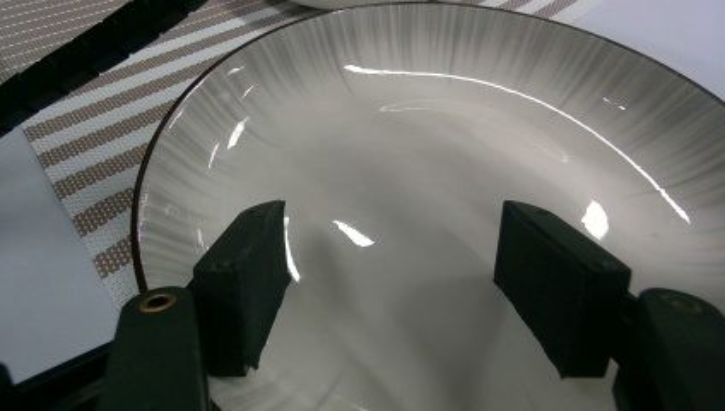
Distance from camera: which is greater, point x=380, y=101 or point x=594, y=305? point x=380, y=101
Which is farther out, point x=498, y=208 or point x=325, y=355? point x=498, y=208
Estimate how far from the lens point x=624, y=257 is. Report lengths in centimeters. 11
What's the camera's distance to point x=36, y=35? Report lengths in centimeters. 22
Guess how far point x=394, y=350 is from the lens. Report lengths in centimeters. 10
